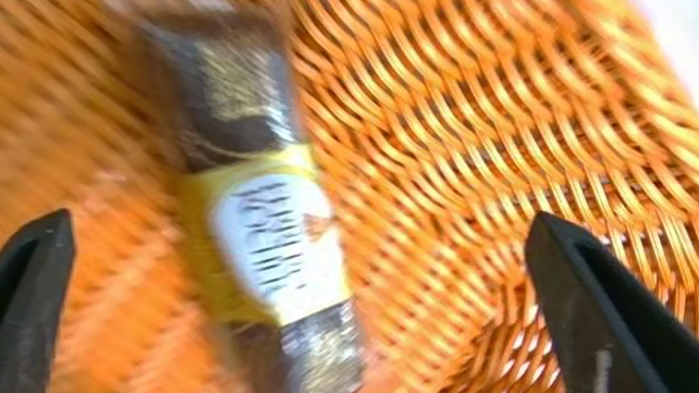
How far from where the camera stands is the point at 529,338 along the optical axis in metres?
0.26

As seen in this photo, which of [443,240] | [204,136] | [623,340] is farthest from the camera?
[443,240]

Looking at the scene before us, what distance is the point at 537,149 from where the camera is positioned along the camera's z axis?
8.82 inches

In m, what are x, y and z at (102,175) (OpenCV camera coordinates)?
(-0.070, -0.006, 0.193)

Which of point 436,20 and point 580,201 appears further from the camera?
point 580,201

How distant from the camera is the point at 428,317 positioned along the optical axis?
262 millimetres

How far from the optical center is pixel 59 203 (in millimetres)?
186

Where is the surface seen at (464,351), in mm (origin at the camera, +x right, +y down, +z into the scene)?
(42, 59, 271)

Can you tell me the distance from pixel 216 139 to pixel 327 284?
0.162ft

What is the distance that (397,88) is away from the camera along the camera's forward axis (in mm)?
223

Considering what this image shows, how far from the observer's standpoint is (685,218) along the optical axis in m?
0.22

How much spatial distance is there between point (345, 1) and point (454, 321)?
4.93 inches

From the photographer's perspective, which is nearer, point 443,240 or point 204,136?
point 204,136

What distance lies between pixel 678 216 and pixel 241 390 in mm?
139

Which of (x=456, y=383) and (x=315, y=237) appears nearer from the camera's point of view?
(x=315, y=237)

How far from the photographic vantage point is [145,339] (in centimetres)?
20.1

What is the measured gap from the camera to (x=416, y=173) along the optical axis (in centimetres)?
24.6

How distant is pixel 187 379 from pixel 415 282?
9.1 cm

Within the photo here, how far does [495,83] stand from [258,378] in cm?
10.7

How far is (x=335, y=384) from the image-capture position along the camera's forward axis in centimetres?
20.0

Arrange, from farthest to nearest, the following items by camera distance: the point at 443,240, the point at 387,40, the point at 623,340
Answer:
the point at 443,240
the point at 387,40
the point at 623,340

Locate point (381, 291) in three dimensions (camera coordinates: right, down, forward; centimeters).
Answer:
(1.0, 3.3, 25.0)

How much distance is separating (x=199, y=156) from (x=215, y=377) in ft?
0.24
